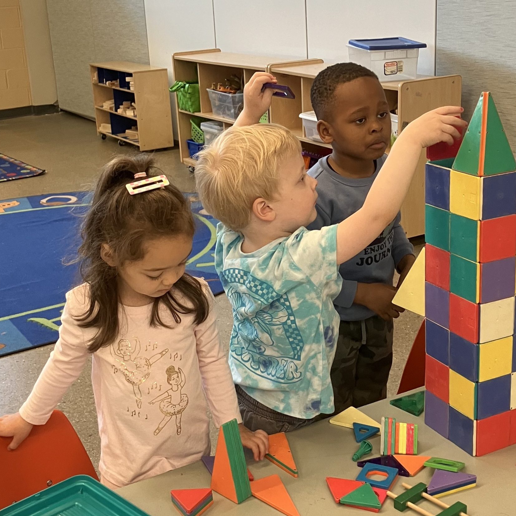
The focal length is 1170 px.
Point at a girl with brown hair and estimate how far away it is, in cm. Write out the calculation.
Pixel: (138, 333)
Endpoints: (133, 156), (140, 479)
Apparent size = √((140 - 133)² + (479 - 156)²) = 323 px
Physical size ≈ 58.8 cm
Distance from the camera = focal length · physical size / apparent size = 1170 · 58.8 / 323 = 213.0 cm
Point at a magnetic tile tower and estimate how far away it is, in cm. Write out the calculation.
Pixel: (488, 282)
Endpoints: (479, 454), (488, 94)
Apparent size = √((488 - 479)² + (454 - 94)²) = 360 px
Physical size ≈ 59.1 cm
Distance from the camera = focal length · physical size / apparent size = 1170 · 59.1 / 360 = 192.1 cm
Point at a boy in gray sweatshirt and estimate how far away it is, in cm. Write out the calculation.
Pixel: (337, 202)
Endpoints: (346, 63), (370, 402)
Apparent size = √((370 - 346)² + (402 - 63)²) = 340 px
Physical size ≈ 74.2 cm
Distance from the camera = focal length · physical size / apparent size = 1170 · 74.2 / 340 = 255.3 cm
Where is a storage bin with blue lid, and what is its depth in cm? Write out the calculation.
Pixel: (387, 57)
Endpoints: (347, 50), (416, 60)
Apparent size = √((416 - 347)² + (60 - 50)²) = 70 px
Physical size ≈ 28.6 cm
Distance from the camera = focal length · physical size / apparent size = 1170 · 28.6 / 70 = 478.0 cm
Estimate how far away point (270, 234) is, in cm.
209.8
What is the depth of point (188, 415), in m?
2.202
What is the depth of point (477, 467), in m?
1.933
